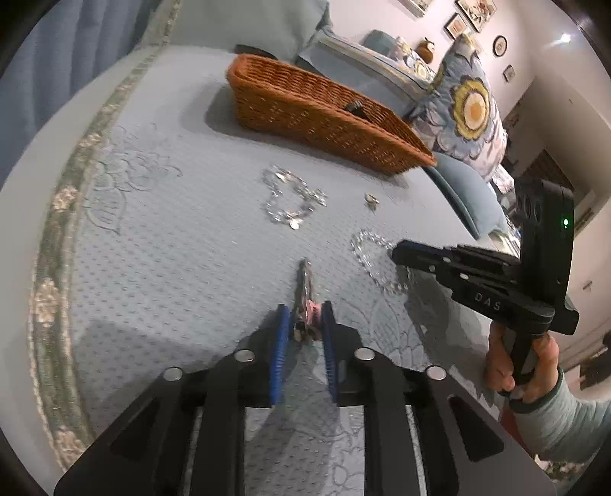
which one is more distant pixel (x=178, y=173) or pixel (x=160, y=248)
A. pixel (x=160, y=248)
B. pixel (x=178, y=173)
B
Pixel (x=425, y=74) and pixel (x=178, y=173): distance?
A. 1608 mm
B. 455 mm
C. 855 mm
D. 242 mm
A
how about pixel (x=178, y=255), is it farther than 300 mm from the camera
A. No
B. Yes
A
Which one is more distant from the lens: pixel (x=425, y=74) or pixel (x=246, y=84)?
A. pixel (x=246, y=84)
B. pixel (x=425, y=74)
B
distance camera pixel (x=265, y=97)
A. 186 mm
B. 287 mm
A
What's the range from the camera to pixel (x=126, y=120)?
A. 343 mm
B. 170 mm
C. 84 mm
B
